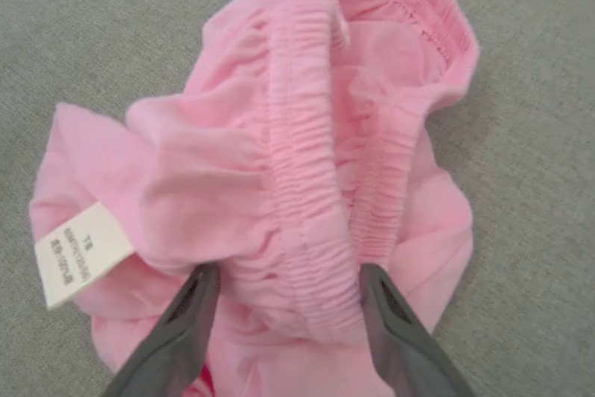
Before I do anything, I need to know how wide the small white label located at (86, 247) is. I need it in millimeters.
27 millimeters

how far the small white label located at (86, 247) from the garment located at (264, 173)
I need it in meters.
0.059 meters

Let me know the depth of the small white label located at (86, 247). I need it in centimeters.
11.0 centimeters

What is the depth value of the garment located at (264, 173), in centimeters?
10.3 centimeters

